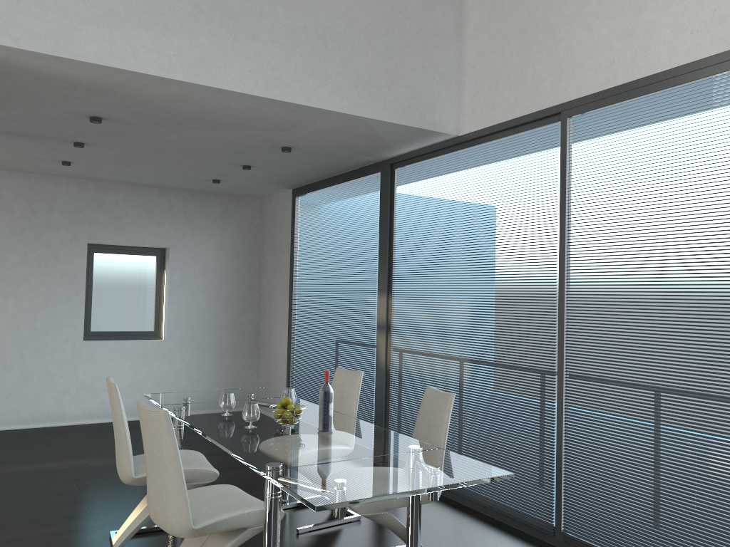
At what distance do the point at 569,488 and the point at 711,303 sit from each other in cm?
140

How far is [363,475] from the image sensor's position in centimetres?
259

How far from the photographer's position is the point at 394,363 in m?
5.38

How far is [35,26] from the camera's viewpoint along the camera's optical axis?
3289mm

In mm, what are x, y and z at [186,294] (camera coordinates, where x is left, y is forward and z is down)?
(2135, 7559, 251)

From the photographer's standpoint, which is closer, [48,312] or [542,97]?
[542,97]

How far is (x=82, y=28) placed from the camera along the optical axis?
134 inches

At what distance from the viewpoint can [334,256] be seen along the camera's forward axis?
252 inches

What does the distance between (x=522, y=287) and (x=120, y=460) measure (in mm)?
2658

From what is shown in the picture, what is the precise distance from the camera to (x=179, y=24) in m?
3.68

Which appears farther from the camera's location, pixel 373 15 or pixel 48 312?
pixel 48 312

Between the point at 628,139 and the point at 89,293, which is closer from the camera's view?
the point at 628,139

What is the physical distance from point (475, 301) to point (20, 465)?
3.98 m

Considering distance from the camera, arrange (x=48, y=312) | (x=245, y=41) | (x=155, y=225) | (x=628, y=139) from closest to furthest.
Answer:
1. (x=628, y=139)
2. (x=245, y=41)
3. (x=48, y=312)
4. (x=155, y=225)

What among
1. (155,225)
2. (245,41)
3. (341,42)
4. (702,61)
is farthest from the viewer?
(155,225)

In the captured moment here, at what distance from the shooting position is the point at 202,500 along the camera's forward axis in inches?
119

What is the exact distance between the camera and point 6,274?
6.60m

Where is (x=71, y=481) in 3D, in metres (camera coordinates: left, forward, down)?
(2.25, 4.85, 1.59)

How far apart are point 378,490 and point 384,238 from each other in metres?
3.38

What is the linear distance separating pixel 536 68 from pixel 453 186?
1076 millimetres

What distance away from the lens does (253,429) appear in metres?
3.41

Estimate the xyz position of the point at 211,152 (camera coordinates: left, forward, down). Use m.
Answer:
(1.34, 5.51, -1.06)

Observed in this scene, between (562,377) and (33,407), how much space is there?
5.57 m
